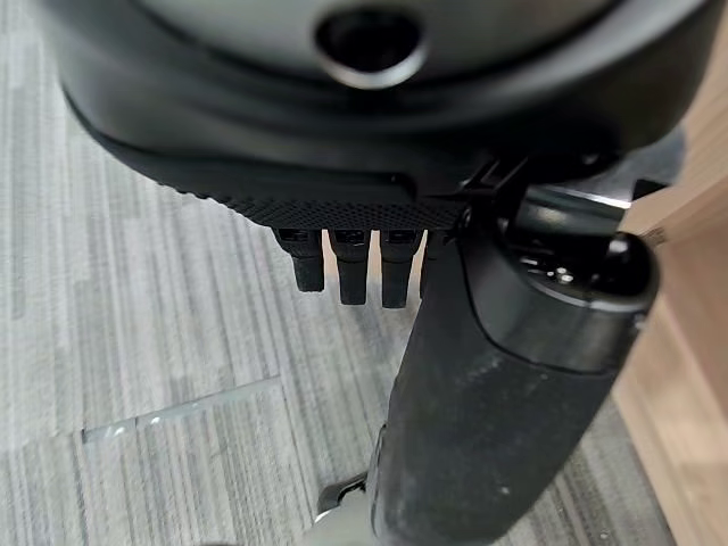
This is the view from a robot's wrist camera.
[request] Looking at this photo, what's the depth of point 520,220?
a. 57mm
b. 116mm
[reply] a
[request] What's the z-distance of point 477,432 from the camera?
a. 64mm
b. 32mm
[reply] a
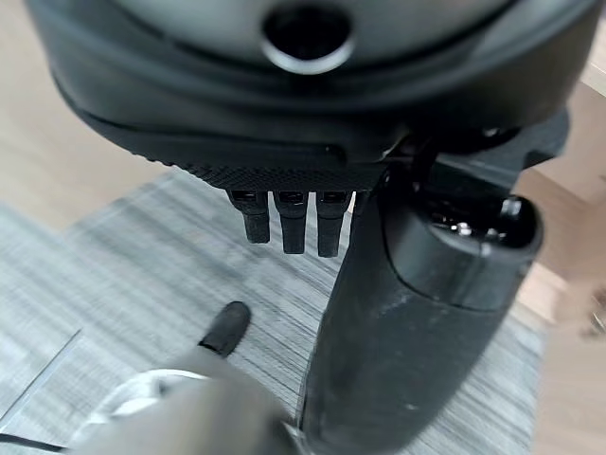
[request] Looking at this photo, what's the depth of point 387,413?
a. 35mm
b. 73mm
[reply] b
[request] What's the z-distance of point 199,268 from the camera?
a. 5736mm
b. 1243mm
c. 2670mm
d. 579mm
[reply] d
